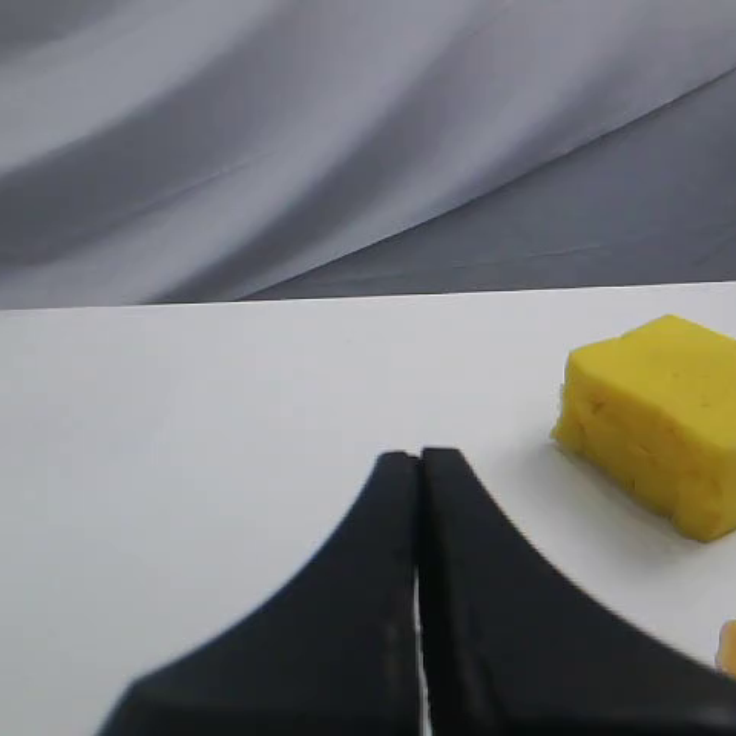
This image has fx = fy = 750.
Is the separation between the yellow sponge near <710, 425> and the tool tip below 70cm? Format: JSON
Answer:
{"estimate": true}
